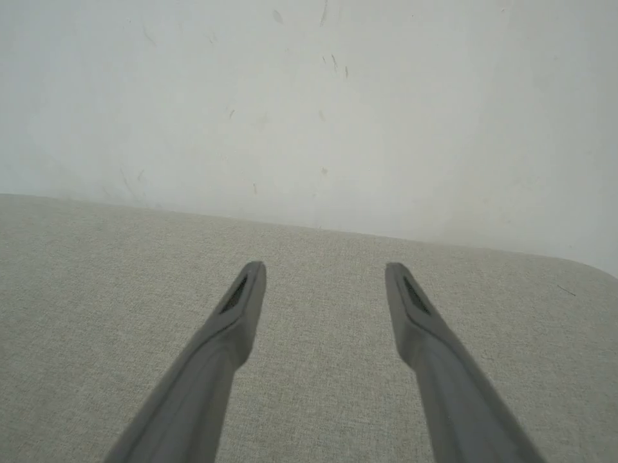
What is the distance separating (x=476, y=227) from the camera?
0.53 m

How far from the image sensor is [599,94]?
383 millimetres

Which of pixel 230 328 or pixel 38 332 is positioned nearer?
pixel 230 328

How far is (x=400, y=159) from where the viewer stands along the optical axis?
0.49 meters

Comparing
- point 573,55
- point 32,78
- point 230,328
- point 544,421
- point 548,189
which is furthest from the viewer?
point 32,78

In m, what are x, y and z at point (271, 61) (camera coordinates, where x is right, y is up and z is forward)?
(-0.054, 0.244, 0.455)

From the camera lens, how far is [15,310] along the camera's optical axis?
0.29m

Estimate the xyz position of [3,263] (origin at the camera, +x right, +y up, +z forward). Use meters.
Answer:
(-0.329, -0.035, 0.347)

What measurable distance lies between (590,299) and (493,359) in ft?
0.63

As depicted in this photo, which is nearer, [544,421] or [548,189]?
[544,421]

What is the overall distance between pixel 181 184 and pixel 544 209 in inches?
24.89

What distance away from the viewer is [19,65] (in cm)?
54.6

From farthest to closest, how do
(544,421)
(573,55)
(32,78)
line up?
(32,78) > (573,55) > (544,421)

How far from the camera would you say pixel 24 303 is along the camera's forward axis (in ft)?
0.97

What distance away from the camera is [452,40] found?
0.39 m

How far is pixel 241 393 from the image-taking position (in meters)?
0.23

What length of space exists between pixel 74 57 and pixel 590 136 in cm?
79.5

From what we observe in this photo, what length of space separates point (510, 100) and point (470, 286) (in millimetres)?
267

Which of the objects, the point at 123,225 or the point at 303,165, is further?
the point at 303,165

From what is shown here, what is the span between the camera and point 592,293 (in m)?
0.35

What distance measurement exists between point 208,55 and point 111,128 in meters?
0.24

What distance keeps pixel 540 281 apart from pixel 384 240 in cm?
19.7

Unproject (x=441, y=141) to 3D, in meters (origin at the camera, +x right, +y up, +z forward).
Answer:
(0.198, 0.135, 0.463)
